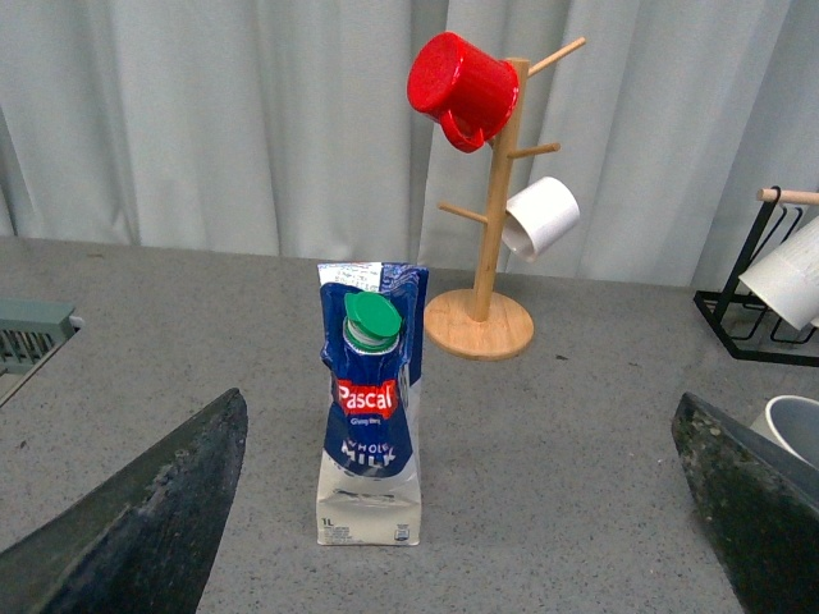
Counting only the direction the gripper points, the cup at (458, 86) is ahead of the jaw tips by 356 millimetres.
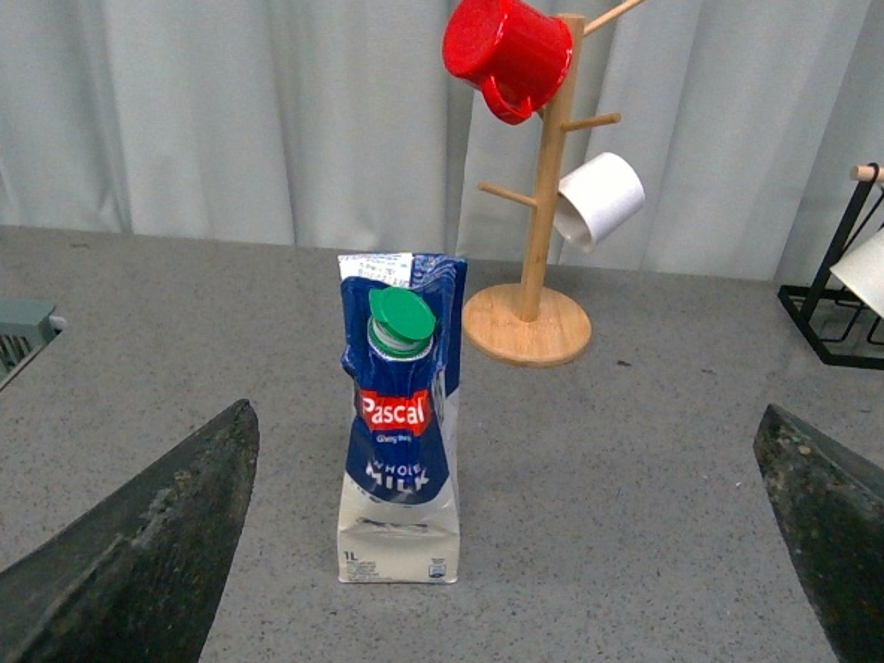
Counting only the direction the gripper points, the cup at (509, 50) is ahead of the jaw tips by 359 millimetres.
